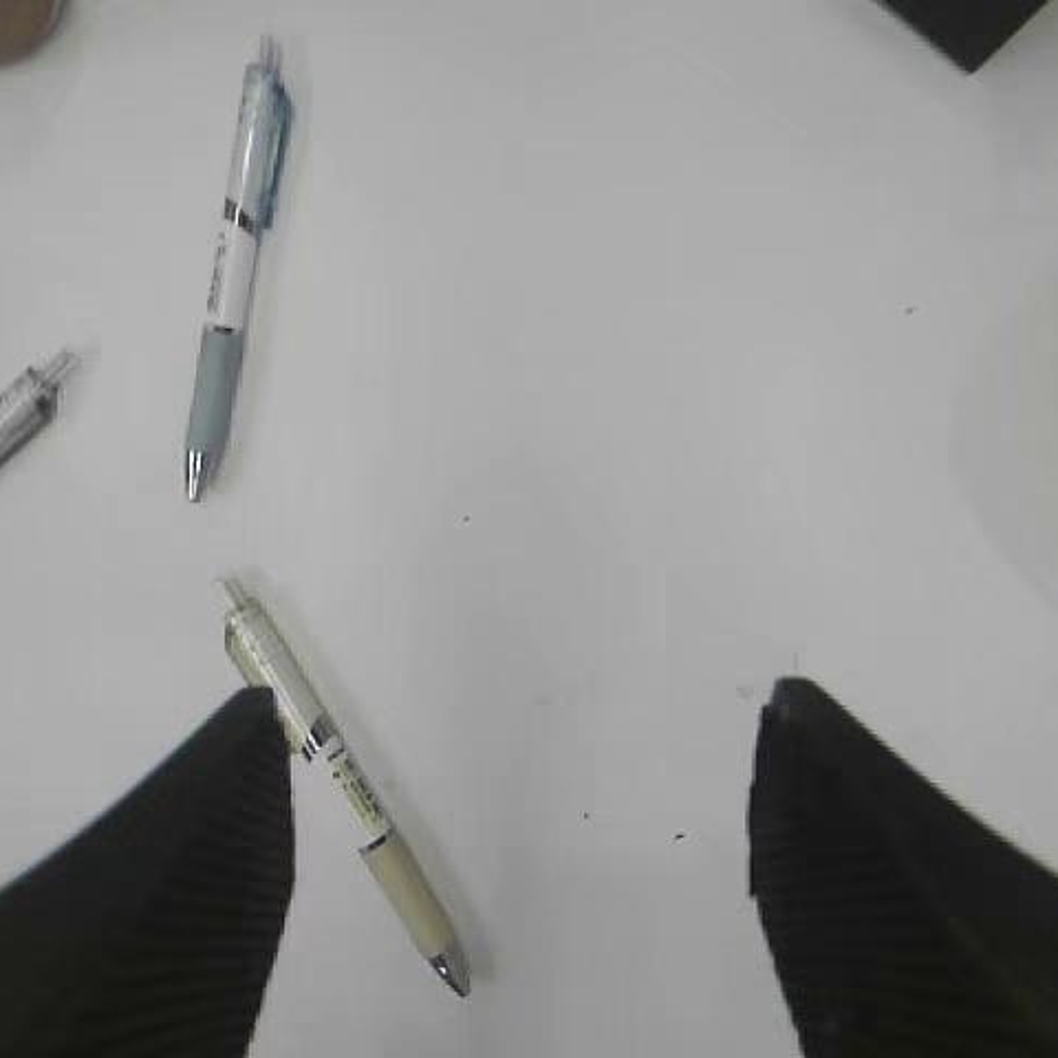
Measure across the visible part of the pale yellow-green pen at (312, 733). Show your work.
Physical span ≈ 13.7 cm
Edges: (227, 600), (469, 977)
Span in pixels = sqrt((469 - 227)^2 + (977 - 600)^2) = 448 px
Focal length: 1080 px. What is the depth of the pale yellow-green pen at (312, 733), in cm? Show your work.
Distance from the camera = focal length * physical span / span in pixels = 1080 * 13.7 / 448 = 33.0 cm
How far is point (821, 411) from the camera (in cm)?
34.0
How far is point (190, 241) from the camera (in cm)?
34.3
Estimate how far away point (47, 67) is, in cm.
34.6
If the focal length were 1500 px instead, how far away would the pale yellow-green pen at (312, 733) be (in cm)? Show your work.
Distance from the camera = focal length * physical span / span in pixels = 1500 * 13.7 / 448 = 45.9 cm
